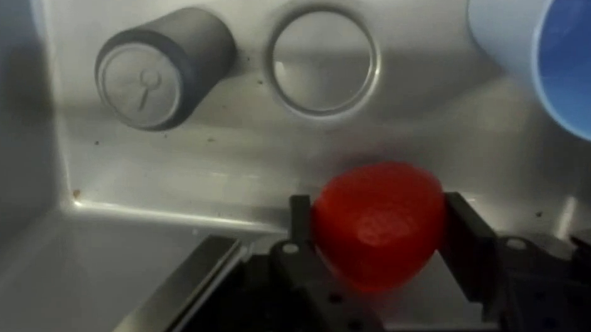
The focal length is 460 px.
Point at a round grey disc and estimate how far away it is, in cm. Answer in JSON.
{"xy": [139, 80], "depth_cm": 12.5}
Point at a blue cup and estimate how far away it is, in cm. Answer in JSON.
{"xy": [588, 10], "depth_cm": 14.4}
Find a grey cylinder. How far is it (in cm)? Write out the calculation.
Position in the image: (164, 61)
Opposite edges: (149, 22), (186, 118)
Size in the image = √((186 - 149)² + (118 - 22)²) = 103 px
Physical size ≈ 2.8 cm
Depth = focal length · physical size / size in the image = 460 · 2.8 / 103 = 12.5 cm
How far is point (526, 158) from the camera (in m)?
0.184
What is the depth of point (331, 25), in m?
0.168
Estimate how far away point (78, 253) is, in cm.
17.4
